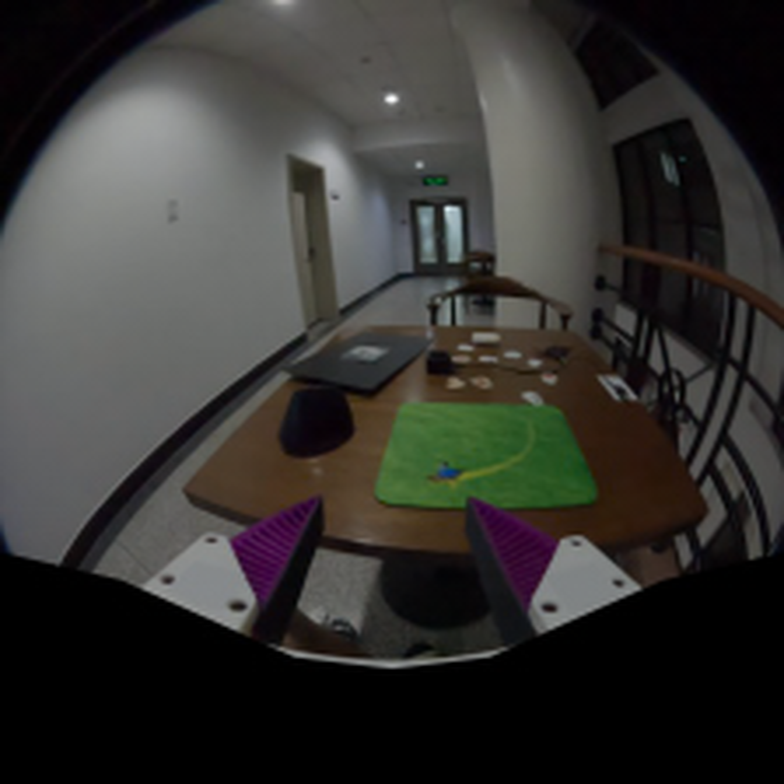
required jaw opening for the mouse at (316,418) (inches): 3.8
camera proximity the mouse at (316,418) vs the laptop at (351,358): mouse
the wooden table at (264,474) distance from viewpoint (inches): 14.2
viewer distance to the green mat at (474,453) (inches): 14.6
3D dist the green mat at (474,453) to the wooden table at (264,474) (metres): 0.269
